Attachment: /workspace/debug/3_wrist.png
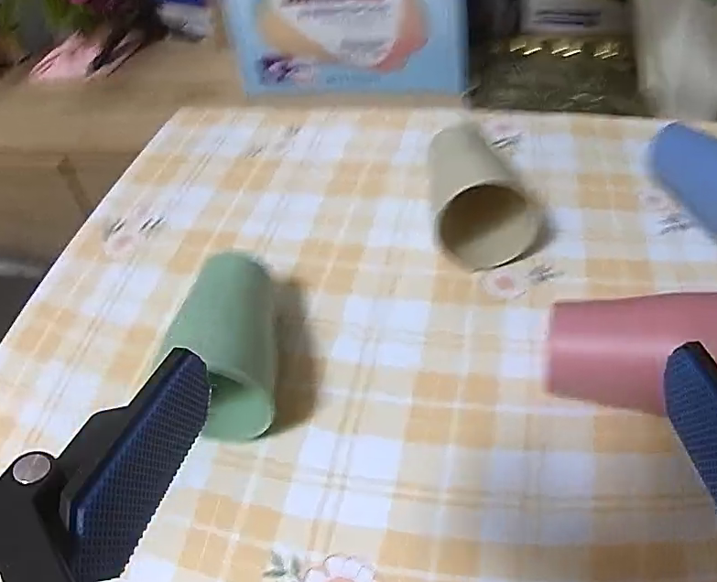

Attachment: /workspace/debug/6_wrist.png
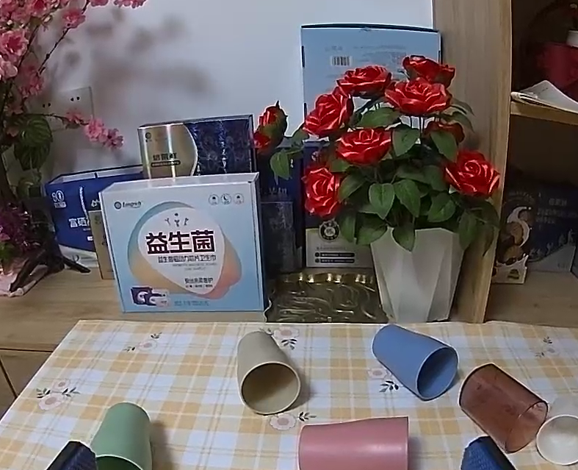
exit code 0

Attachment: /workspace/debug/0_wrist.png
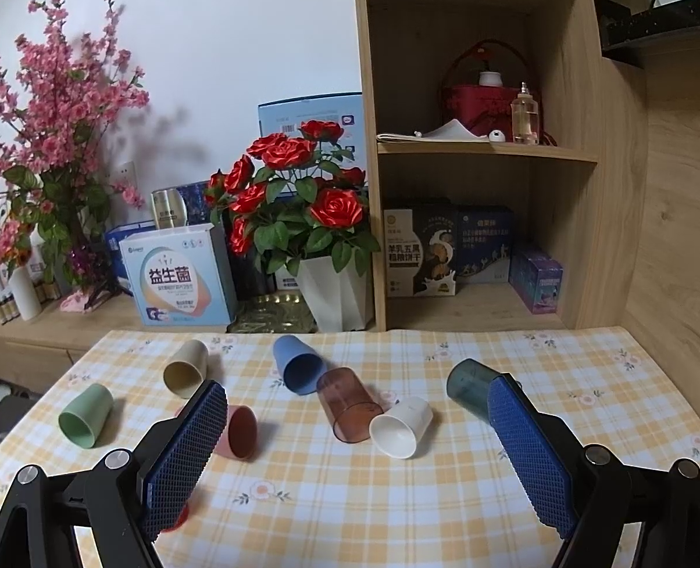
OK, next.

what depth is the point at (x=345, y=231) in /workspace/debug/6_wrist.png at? Close to 64.4 cm.
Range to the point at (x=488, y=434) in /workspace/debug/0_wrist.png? I'd say 43.2 cm.
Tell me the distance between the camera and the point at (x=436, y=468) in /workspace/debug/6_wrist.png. Around 41.7 cm.
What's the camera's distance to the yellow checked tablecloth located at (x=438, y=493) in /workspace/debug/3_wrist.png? I'd say 28.9 cm.
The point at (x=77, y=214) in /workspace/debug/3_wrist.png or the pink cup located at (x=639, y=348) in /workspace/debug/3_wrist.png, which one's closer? The nearer one is the pink cup located at (x=639, y=348) in /workspace/debug/3_wrist.png.
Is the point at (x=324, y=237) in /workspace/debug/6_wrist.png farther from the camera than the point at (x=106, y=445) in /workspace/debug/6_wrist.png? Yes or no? yes
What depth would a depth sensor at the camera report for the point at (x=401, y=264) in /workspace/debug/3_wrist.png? Around 40.6 cm.
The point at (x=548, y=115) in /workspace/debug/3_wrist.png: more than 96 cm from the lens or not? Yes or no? no
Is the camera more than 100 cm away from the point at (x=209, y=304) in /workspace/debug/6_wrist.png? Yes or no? no
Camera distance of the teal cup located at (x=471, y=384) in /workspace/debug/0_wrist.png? Looks like 45.8 cm.
